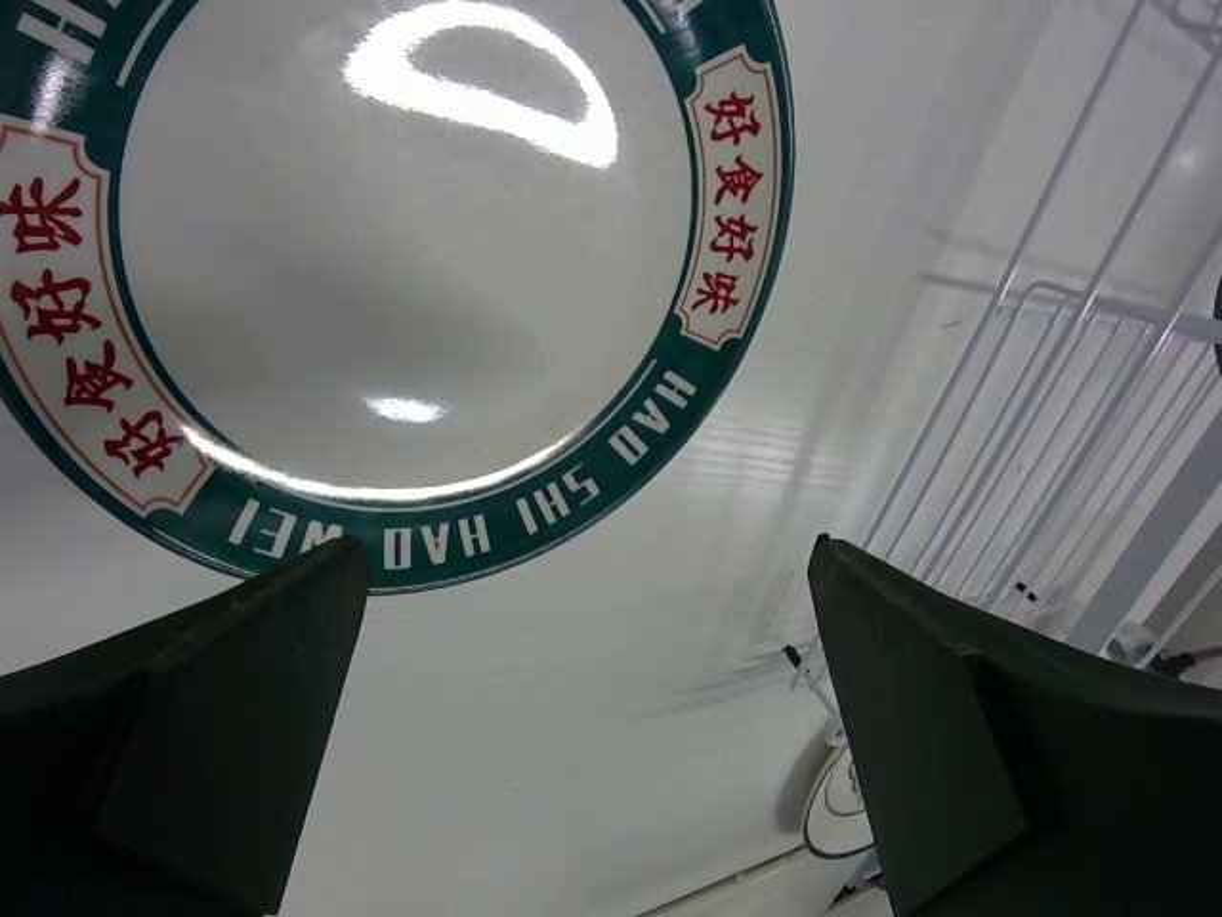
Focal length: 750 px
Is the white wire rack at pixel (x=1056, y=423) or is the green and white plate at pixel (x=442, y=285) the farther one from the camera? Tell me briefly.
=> That's the white wire rack.
